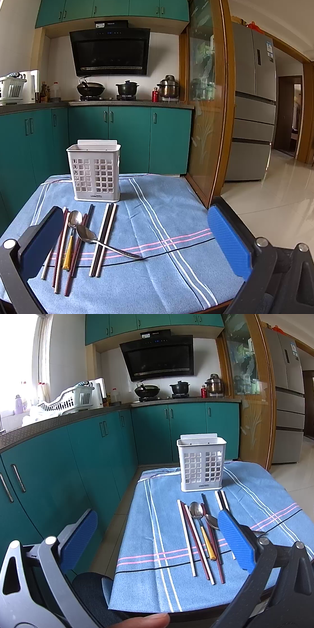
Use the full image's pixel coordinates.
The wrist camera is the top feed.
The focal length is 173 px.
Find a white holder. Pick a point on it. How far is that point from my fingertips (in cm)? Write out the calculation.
Where the fingertips would meet: at (138, 205), depth ~ 12.9 cm
White holder: at (96, 177), depth ~ 47.1 cm
Forward = object depth - fingertip depth = 47.1 - 12.9 = 34.2 cm
Right of the fingertips ~ -11.5 cm
Down from the fingertips ~ 1.9 cm
Straight-line distance = sqrt(forward**2 + right**2 + down**2) = sqrt(34.2**2 + (-11.5)**2 + 1.9**2) = 36.1 cm
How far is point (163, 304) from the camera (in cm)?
19.7
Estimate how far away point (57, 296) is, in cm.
19.1
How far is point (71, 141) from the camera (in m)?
1.723
